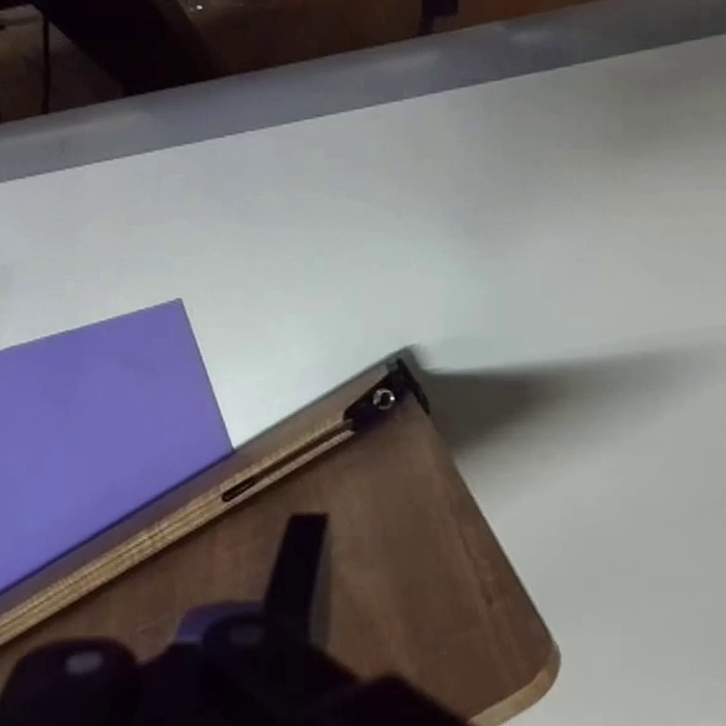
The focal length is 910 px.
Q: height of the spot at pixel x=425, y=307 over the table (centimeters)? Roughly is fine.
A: 0 cm
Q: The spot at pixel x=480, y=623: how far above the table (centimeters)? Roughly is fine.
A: 22 cm
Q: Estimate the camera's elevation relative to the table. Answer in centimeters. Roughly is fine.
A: 55 cm
